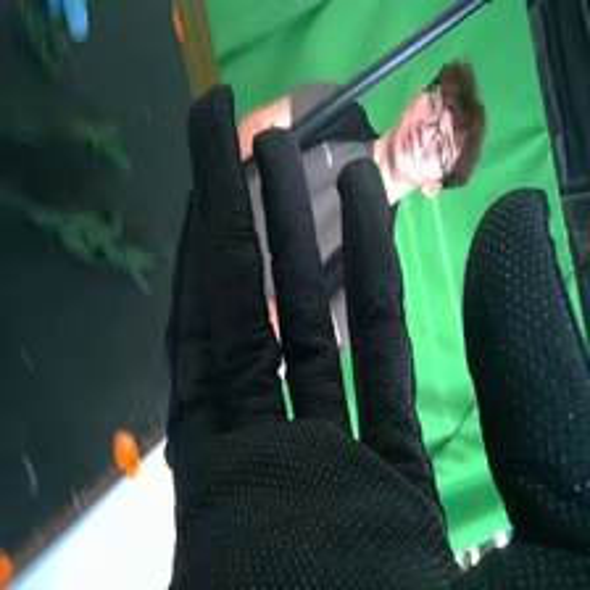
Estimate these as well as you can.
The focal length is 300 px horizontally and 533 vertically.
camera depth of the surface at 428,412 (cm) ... 144
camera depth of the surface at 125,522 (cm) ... 19
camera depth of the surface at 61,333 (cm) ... 18
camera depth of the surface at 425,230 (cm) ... 138
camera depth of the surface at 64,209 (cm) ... 19
